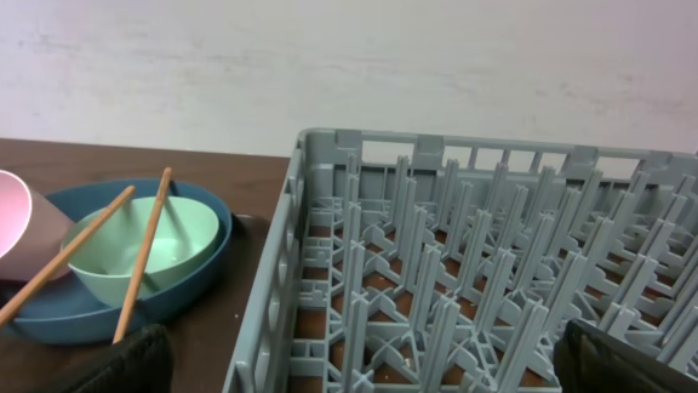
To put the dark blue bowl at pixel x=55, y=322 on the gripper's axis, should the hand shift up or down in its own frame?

In the gripper's frame, pointing straight at the dark blue bowl at pixel x=55, y=322 requires the gripper to move down.

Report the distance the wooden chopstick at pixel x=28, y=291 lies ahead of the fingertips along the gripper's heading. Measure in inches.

5 in ahead.

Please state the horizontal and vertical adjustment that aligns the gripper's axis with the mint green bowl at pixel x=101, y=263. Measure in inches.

The alignment correction needed for the mint green bowl at pixel x=101, y=263 in the gripper frame is 9 in to the left and 4 in down.

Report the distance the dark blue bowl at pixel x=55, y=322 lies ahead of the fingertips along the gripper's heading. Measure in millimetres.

About 123 mm.

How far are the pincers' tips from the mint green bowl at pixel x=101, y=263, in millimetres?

About 331 mm.

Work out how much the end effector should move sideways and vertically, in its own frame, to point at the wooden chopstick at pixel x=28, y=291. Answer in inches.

To line the gripper up with the wooden chopstick at pixel x=28, y=291 in its own frame, it should move 8 in to the left and 3 in down.

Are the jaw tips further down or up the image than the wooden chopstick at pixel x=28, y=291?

In the image, the jaw tips appear further down.

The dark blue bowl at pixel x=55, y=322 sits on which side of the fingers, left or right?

Easy: left.

